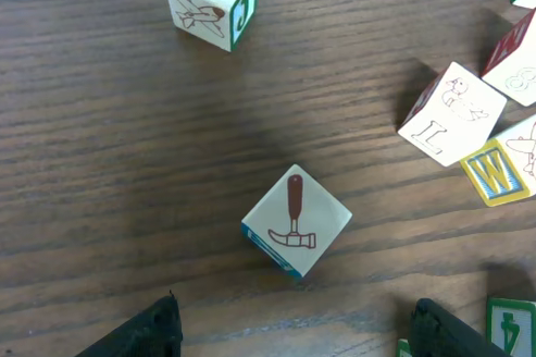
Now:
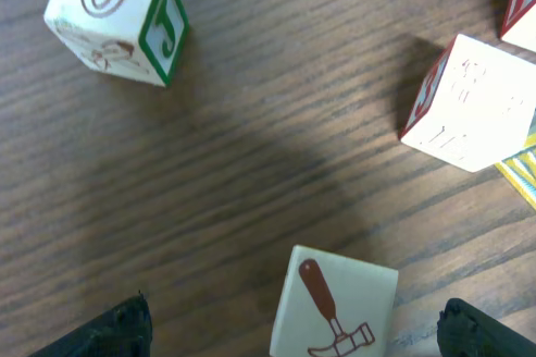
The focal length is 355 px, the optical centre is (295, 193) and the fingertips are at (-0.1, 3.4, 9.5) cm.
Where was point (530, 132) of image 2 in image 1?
[489, 138]
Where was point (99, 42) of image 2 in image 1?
[198, 4]
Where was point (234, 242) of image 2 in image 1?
[260, 178]
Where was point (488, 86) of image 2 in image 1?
[467, 100]
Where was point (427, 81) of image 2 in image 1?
[425, 92]
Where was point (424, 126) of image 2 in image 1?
[417, 121]
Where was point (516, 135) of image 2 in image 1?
[480, 136]
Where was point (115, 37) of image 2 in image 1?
[214, 3]
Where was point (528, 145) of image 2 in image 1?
[487, 148]
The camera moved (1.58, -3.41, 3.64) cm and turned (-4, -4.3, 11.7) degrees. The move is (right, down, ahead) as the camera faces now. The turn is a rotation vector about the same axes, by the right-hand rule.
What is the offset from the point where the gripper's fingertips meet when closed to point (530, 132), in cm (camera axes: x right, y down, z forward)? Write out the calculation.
In image 1: (489, 138)
Lens distortion: small
Without the rotation = (489, 138) rotated by (4, 4.3, -11.7) degrees = (510, 66)
Parallax in y = 66 - 132 = -66 px
Pixels from centre = 66 - 193 = -127 px
Depth = (focal length × move down - pixels from centre × move ahead) / parallax = (355 × (-3.41) - (-127) × 3.64) / (-66) = (-1210.55 - (-462.28)) / (-66) = -748.27 / (-66) = 11.3 cm
Right of the camera = (x - centre x) × depth / focal length = (530 - 295) × 11.3 / 355 = 7.5 cm
Down from the camera = (y - centre y) × depth / focal length = (132 - 193) × 11.3 / 355 = -1.9 cm
Offset = (right, down, depth) - fingertips = (7.5, -1.9, 11.3) - (-0.1, 3.4, 9.5) = (7.6, -5.3, 1.8) cm
Between the fingers? no
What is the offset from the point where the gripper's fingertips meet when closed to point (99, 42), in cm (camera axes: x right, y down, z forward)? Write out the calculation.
In image 1: (198, 4)
Lens distortion: small
Without the rotation = (198, 4) rotated by (4, 4.3, -11.7) degrees = (184, -3)
Parallax in x = 184 - 99 = 85 px
Pixels from centre = 184 - 295 = -111 px
Depth = (focal length × move right - pixels from centre × move ahead) / parallax = (355 × 1.58 - (-111) × 3.64) / 85 = (560.9 - (-404.04)) / 85 = 964.94 / 85 = 11.4 cm
Right of the camera = (x - centre x) × depth / focal length = (99 - 295) × 11.4 / 355 = -6.3 cm
Down from the camera = (y - centre y) × depth / focal length = (42 - 193) × 11.4 / 355 = -4.8 cm
Offset = (right, down, depth) - fingertips = (-6.3, -4.8, 11.4) - (-0.1, 3.4, 9.5) = (-6.2, -8.2, 1.9) cm
Between the fingers? no
